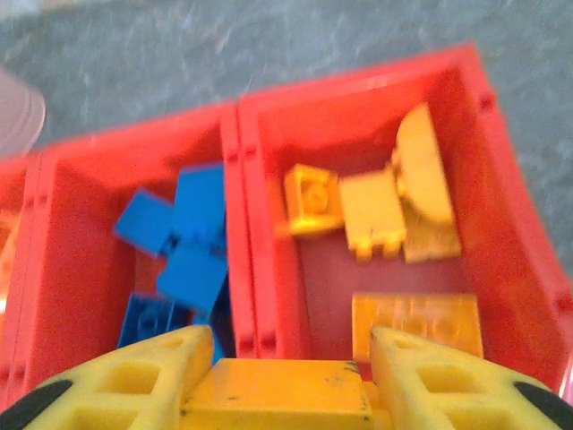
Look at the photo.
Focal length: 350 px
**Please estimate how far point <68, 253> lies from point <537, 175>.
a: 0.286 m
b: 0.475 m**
a

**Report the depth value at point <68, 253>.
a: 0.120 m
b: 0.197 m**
b

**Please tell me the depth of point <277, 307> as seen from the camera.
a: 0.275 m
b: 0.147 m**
b

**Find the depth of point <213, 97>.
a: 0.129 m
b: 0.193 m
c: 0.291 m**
c

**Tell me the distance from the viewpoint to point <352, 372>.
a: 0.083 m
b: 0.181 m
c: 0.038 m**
a

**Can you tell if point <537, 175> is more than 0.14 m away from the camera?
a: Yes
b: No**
a

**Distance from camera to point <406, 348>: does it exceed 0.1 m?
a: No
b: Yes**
a

